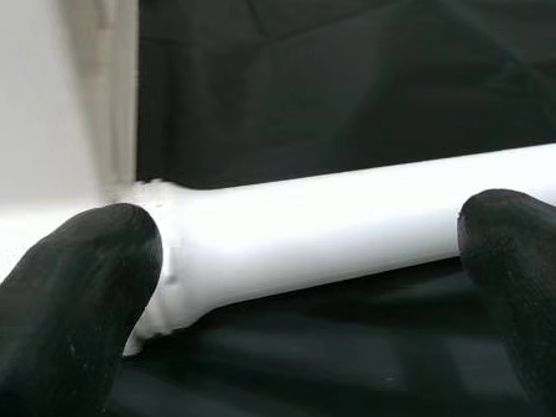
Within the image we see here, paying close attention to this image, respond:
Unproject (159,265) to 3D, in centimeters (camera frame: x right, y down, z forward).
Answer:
(-2.4, 1.1, 9.9)

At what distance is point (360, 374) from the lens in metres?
0.148

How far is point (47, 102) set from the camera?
113 millimetres

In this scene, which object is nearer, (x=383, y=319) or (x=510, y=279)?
(x=510, y=279)

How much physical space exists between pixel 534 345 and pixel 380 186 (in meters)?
0.094

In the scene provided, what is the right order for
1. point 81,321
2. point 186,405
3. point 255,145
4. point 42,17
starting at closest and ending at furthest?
point 81,321, point 42,17, point 186,405, point 255,145

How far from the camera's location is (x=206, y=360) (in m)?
0.151

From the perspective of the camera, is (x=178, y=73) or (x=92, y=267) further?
(x=178, y=73)

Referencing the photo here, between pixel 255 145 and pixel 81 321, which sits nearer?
pixel 81 321

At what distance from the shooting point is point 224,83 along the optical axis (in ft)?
0.958

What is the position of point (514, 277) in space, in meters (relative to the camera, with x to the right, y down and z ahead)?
(0.038, 0.011, 0.082)

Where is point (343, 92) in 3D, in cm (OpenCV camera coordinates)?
(3.5, -6.4, 27.1)

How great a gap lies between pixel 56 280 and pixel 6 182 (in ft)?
0.232

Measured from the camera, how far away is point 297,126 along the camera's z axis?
0.250m

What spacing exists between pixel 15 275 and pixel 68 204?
6.7cm

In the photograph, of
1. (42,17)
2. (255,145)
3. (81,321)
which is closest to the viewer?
(81,321)

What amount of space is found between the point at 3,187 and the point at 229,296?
7.2 centimetres

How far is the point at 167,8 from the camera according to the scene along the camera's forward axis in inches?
16.06

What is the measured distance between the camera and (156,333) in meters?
0.155

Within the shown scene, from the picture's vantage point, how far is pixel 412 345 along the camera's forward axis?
0.155 meters

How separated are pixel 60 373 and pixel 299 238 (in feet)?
0.334

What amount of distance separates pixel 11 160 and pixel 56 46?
0.032 m

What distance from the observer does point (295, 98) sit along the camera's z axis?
0.893 feet
